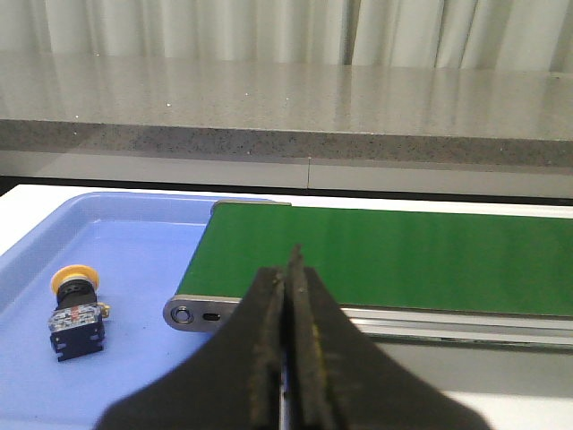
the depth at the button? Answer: 35.0 centimeters
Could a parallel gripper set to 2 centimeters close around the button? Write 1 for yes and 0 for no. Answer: 0
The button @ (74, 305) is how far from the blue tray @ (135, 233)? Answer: 16.9 centimeters
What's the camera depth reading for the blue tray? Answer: 51.3 centimeters
